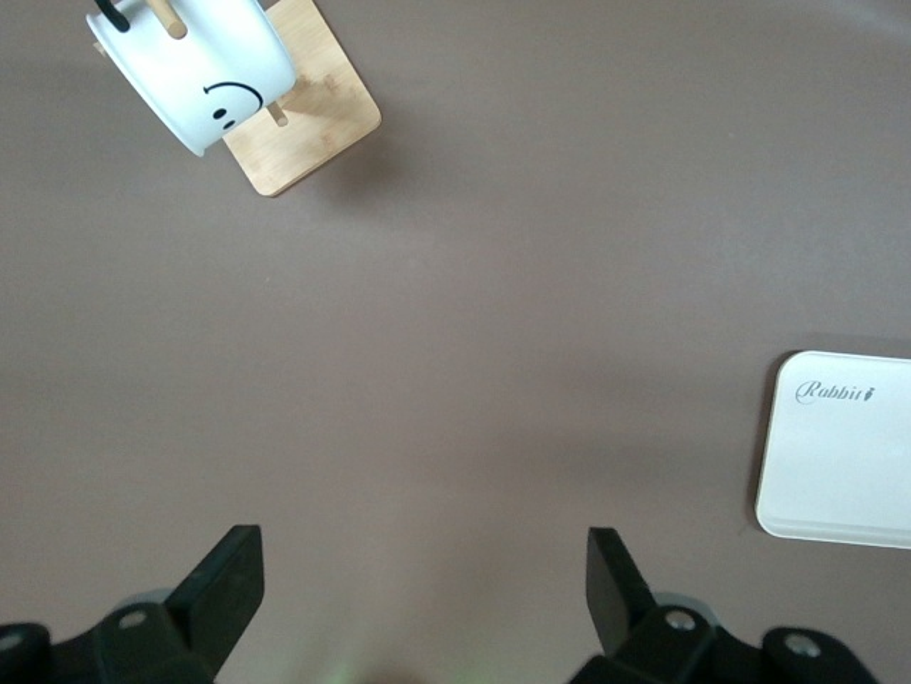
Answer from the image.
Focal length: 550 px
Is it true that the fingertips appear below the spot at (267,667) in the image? No.
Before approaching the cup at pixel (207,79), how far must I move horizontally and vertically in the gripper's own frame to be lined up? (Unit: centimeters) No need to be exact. 14 centimeters to the left and 21 centimeters up.
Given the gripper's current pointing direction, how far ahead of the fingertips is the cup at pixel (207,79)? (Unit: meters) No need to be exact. 0.18 meters.
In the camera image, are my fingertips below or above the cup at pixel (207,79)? Below.
